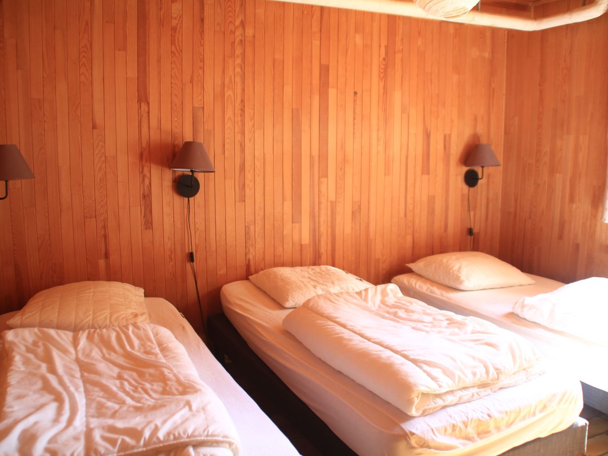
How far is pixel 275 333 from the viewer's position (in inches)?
94.7

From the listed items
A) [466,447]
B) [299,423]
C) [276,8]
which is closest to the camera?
[466,447]

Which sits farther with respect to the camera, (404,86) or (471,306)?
(404,86)

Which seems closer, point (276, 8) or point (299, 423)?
point (299, 423)

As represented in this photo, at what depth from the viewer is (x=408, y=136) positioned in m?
3.62

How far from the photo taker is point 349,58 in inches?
132

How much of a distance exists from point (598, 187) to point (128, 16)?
3256mm

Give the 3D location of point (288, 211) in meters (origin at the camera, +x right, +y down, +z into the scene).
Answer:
(-0.11, -0.12, 3.28)

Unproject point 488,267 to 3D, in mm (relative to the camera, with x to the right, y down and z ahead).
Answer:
(1276, 275, 3281)

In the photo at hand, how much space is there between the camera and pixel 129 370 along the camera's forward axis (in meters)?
1.66

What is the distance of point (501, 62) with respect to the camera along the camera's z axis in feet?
12.8

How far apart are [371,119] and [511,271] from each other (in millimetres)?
1463

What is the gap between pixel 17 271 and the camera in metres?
2.65

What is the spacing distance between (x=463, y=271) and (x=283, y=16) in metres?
2.07

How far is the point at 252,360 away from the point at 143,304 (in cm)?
66

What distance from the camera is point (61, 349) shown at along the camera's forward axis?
5.86 feet

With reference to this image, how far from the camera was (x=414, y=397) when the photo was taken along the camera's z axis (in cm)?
159

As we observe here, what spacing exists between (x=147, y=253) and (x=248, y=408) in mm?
1538

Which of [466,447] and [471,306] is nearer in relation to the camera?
[466,447]

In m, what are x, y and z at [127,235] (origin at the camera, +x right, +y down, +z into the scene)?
(-1.07, 0.04, 2.87)

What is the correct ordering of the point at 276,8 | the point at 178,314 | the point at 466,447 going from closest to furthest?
1. the point at 466,447
2. the point at 178,314
3. the point at 276,8

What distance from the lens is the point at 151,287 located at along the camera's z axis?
296 cm

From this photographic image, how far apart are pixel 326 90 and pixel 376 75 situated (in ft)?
1.41
